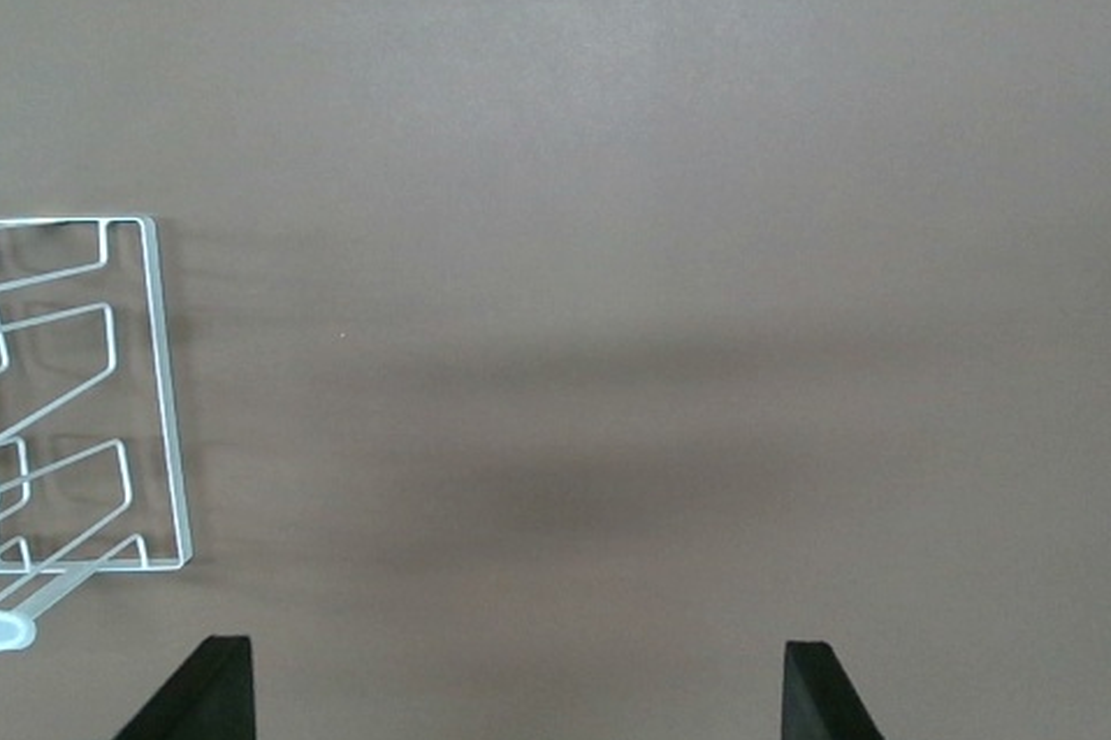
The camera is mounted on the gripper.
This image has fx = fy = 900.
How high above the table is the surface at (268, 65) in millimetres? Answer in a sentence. Relative to the table, the height of the surface at (268, 65) is 0 mm.
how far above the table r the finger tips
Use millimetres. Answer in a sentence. The fingertips are 389 mm off the table.
